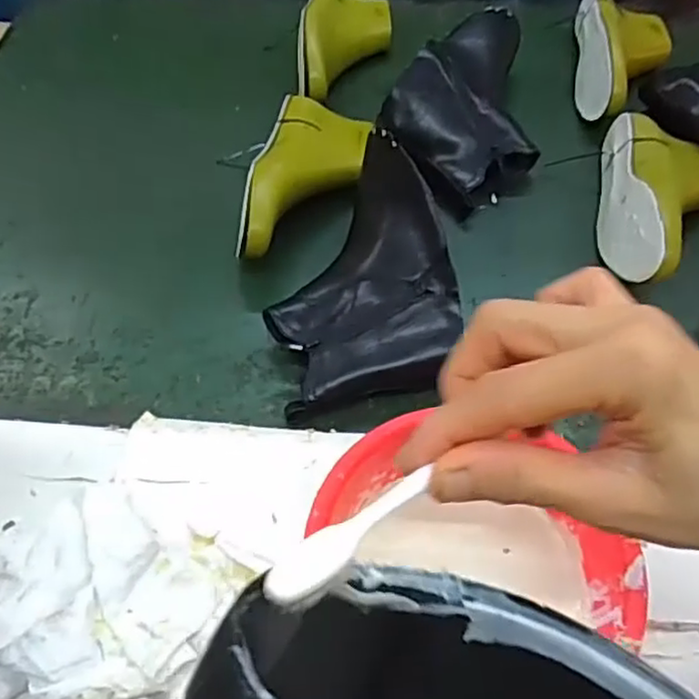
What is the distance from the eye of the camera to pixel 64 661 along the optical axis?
40.6 cm

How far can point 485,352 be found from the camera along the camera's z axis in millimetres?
251

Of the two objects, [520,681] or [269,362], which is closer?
[520,681]

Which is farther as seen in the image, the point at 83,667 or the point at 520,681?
the point at 83,667

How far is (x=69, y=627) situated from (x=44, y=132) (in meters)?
0.594

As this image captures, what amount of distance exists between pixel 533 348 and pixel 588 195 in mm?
539

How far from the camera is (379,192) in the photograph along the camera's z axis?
0.612 metres

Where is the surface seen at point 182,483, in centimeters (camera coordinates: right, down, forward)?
(-12.4, 9.9, 49.6)

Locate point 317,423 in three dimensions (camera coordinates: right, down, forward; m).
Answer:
(-0.026, 0.060, 0.545)

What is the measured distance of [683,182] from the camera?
0.650 m

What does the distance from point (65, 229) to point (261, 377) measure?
0.934ft

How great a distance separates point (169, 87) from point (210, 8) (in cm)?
18.0

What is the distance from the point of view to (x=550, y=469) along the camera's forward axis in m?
0.225

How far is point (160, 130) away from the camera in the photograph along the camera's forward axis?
0.796 meters

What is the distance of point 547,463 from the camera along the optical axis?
22.5 centimetres

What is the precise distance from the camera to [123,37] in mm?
926

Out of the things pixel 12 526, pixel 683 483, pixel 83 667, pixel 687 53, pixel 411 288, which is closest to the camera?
pixel 683 483

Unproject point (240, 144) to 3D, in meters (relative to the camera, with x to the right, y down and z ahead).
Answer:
(-0.127, -0.238, 0.780)

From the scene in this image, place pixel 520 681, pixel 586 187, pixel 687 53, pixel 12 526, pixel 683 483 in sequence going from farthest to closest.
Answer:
pixel 687 53, pixel 586 187, pixel 12 526, pixel 520 681, pixel 683 483

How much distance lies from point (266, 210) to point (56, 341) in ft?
0.745

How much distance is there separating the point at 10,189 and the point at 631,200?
2.094ft

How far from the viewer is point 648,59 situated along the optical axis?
2.692 ft
